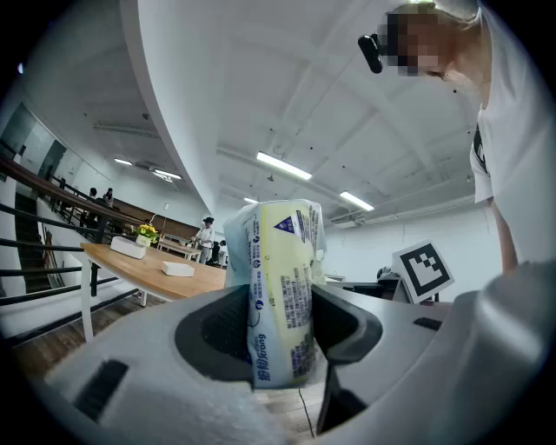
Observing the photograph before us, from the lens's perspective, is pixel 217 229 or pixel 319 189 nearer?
pixel 319 189

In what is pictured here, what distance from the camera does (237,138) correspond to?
3.060 m

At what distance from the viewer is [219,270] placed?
137.0 cm

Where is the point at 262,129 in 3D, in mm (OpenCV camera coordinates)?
(-343, -2181, 2697)

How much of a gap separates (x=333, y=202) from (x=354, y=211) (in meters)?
0.938

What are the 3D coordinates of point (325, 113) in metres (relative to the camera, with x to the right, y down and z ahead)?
(0.942, -2.143, 2.072)

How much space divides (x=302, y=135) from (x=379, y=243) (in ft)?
14.877

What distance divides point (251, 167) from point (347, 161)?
285.5 centimetres

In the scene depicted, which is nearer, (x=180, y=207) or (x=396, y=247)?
(x=396, y=247)

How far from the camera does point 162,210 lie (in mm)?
4770

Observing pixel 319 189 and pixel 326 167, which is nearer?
pixel 326 167

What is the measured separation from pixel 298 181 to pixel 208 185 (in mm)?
2867

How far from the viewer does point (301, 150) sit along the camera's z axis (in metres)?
3.162

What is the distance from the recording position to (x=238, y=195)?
5.761 metres

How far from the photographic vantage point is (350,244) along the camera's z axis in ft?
17.623

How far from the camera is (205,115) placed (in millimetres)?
1880

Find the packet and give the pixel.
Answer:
(282, 287)

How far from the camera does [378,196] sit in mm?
4112
